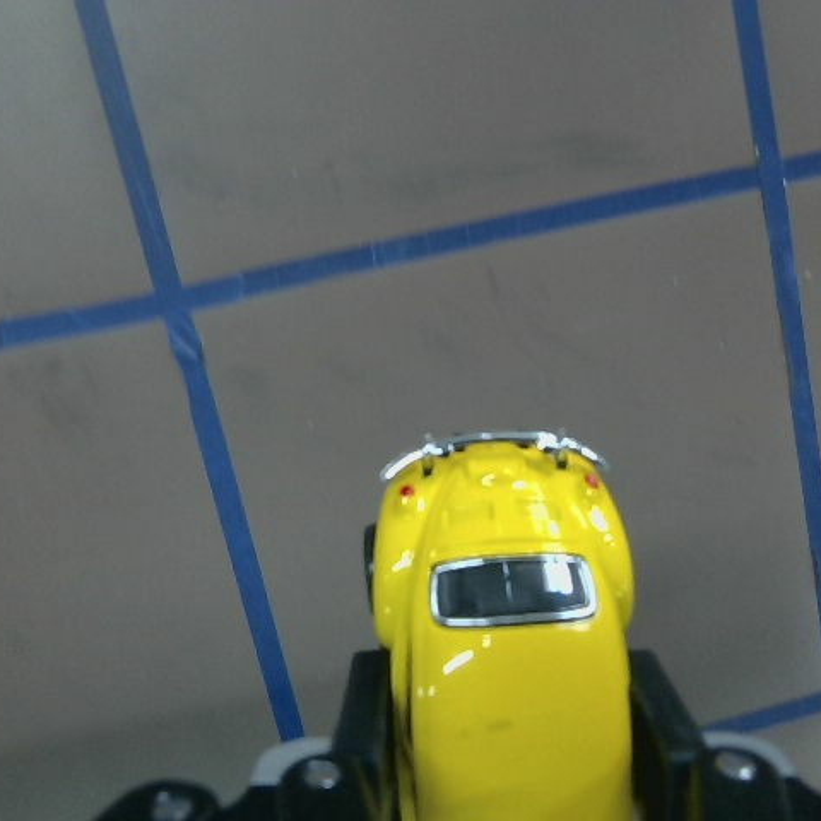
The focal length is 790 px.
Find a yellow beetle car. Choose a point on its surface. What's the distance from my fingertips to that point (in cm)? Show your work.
Where the fingertips would meet: at (505, 702), depth ≈ 16.0 cm
Yellow beetle car: at (500, 560), depth ≈ 13.3 cm
Ahead = object depth − fingertip depth = 13.3 − 16.0 = -2.7 cm
Right of the fingertips ≈ -0.3 cm
Down from the fingertips ≈ -3.4 cm
Total distance = √(ahead² + right² + down²) = √((-2.7)² + (-0.3)² + (-3.4)²) = 4.4 cm
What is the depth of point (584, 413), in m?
0.322
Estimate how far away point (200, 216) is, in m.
0.294
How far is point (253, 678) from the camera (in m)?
0.322
